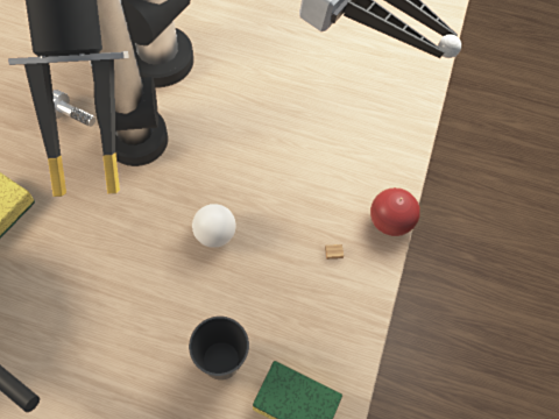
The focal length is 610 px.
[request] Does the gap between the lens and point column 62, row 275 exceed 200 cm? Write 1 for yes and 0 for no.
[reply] 0
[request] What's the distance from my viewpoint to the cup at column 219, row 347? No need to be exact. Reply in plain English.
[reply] The cup at column 219, row 347 lies at roughly 88 cm from the camera.
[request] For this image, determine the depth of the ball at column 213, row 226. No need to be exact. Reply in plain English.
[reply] The depth at the ball at column 213, row 226 is 91 cm.
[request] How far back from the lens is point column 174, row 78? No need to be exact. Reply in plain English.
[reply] In this image, the depth of point column 174, row 78 is roughly 108 cm.
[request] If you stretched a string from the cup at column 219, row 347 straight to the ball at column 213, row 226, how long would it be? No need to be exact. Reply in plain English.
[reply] The real-world distance between the cup at column 219, row 347 and the ball at column 213, row 226 is approximately 18 cm.
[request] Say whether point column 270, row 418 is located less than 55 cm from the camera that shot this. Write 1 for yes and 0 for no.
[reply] 0
